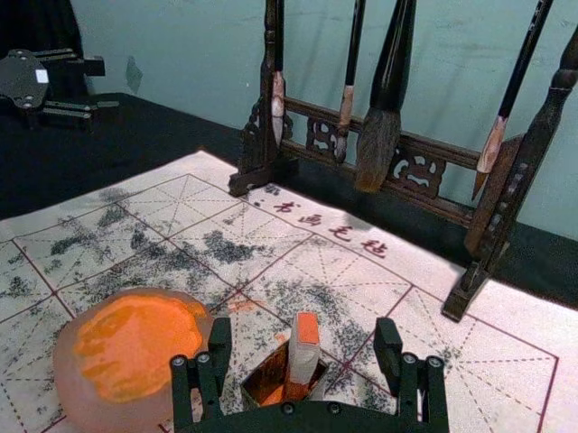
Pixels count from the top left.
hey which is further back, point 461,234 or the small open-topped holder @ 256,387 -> Point 461,234
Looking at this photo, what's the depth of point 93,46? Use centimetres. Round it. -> Approx. 78 cm
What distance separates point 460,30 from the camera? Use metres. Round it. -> Approx. 0.34 m
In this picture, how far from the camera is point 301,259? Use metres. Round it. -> Approx. 0.31 m
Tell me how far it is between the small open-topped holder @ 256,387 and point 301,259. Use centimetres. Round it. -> Approx. 14 cm
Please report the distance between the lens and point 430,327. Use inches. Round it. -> Approx. 10 in
